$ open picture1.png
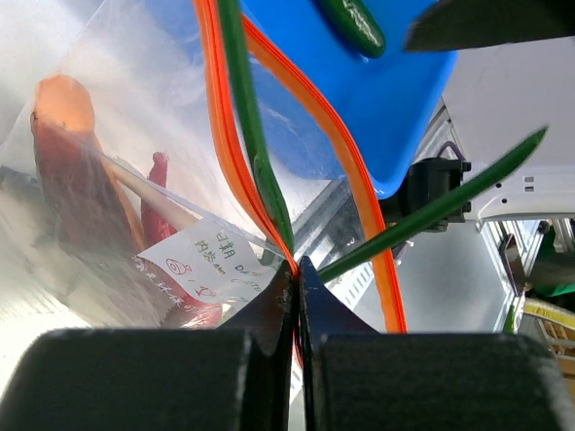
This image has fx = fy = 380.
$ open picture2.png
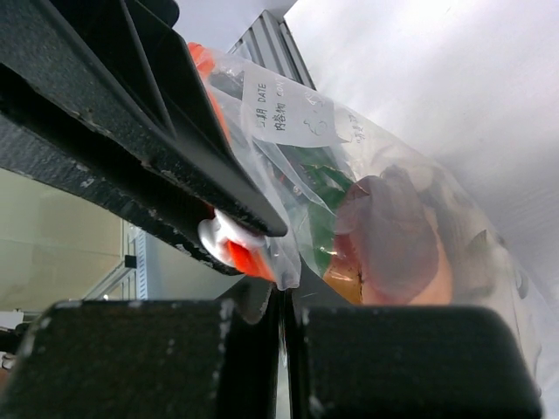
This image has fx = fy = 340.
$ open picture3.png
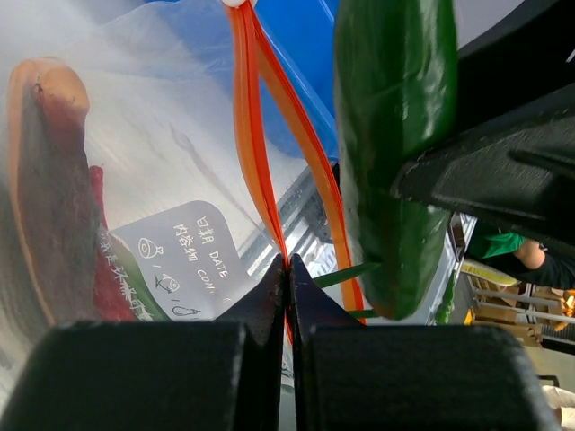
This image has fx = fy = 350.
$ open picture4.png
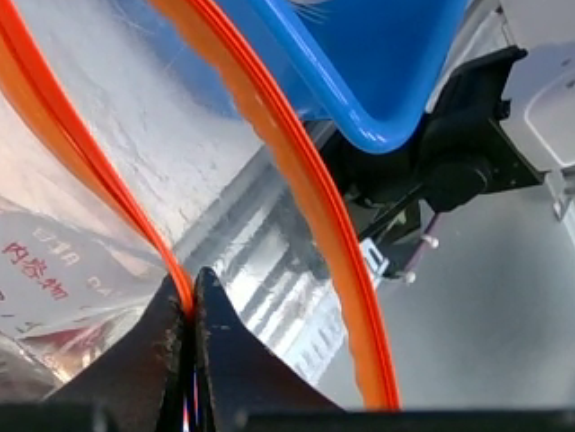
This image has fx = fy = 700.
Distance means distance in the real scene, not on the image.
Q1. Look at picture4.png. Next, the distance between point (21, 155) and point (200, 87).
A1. 137 millimetres

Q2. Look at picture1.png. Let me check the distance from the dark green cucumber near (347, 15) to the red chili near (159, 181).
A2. 344 millimetres

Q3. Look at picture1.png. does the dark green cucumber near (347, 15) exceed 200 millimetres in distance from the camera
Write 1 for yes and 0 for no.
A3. 1

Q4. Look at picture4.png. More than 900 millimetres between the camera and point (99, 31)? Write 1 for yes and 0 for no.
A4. 0

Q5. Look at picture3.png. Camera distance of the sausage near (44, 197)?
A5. 273 millimetres

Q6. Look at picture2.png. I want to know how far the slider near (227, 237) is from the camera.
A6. 108 millimetres

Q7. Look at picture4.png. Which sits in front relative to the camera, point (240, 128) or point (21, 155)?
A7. Point (21, 155)

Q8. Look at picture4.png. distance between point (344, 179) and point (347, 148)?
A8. 22 millimetres

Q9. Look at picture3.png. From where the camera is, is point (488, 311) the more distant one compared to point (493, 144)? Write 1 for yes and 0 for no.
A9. 1

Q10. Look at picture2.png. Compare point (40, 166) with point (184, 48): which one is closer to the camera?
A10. Point (40, 166)

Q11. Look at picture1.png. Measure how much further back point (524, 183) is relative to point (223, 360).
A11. 372 millimetres

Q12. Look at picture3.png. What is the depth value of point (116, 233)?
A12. 315 millimetres

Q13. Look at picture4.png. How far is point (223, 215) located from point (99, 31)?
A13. 141 millimetres

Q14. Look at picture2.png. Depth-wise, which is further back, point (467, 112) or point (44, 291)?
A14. Point (44, 291)

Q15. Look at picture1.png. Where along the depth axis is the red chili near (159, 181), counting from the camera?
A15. 367 millimetres

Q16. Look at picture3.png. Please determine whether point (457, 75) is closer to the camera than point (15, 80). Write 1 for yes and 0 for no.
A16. 1

